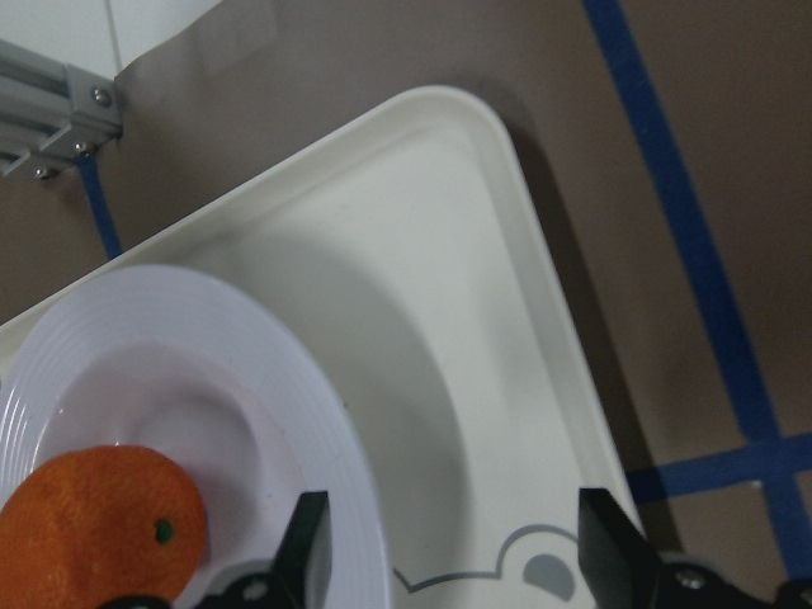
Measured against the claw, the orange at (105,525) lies left.
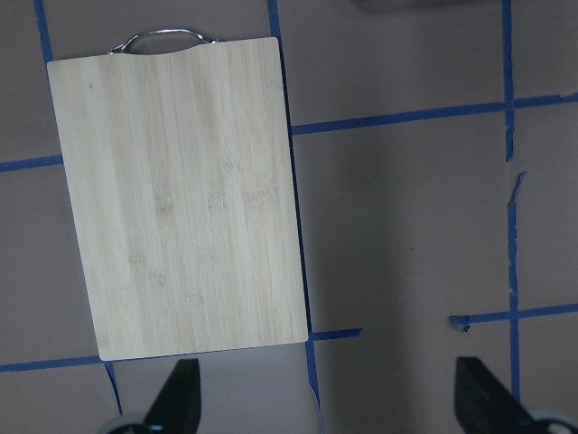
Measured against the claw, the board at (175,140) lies left.
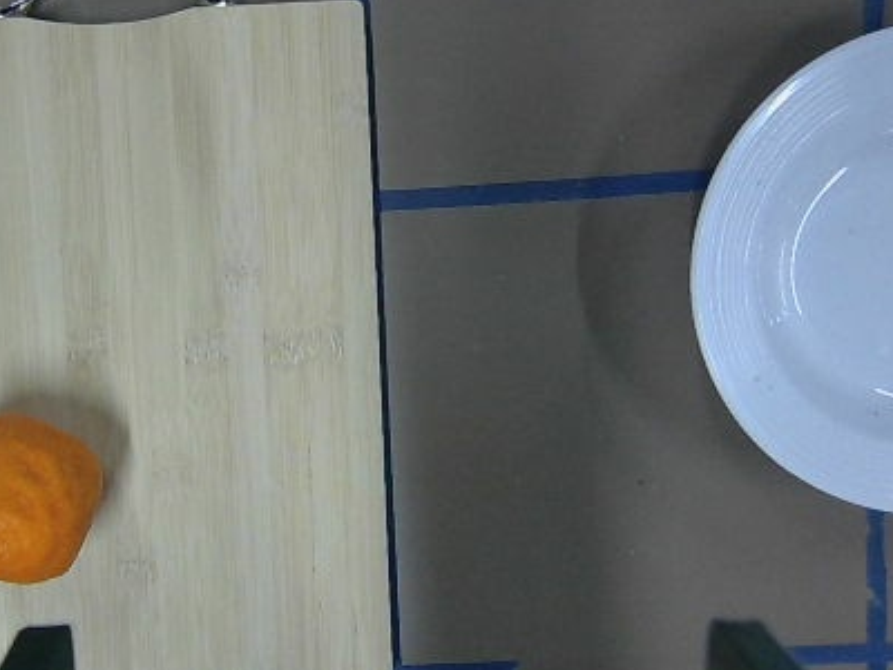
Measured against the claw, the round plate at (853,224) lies right.
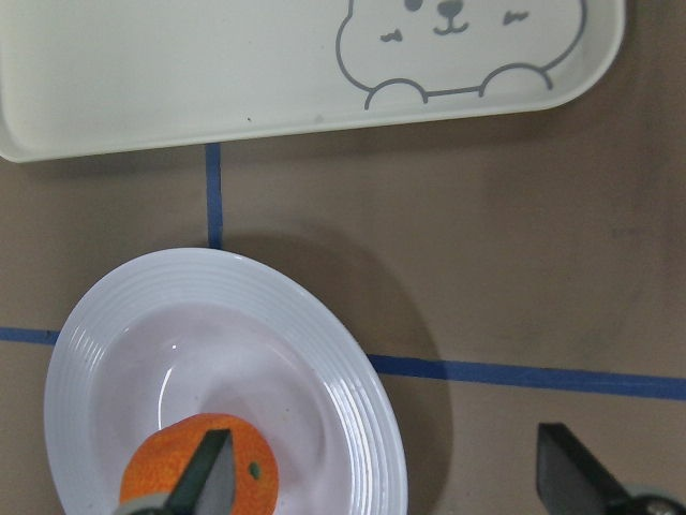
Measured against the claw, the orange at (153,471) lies left.
